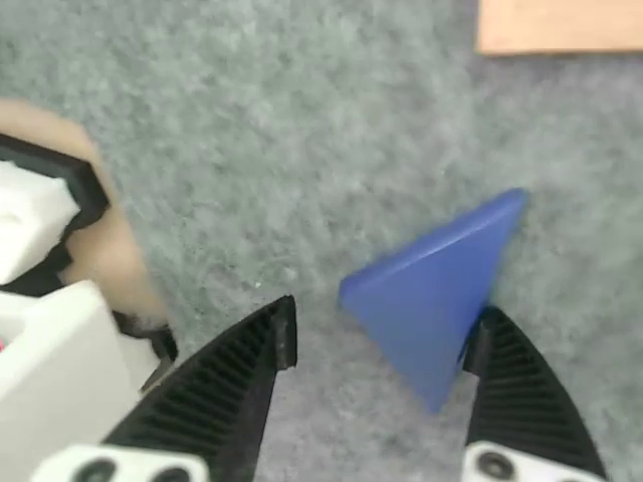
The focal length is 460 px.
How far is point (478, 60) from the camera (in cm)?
9.2
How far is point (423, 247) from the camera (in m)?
0.108
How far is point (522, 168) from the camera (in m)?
0.100
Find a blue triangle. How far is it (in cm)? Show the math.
Pixel: (418, 300)
Edge pixels: (379, 261), (484, 304)
Span in pixels = sqrt((484 - 379)**2 + (304 - 261)**2) = 113 px
Actual span ~ 2.7 cm
Depth = focal length * actual span / span in pixels = 460 * 2.7 / 113 = 11.0 cm
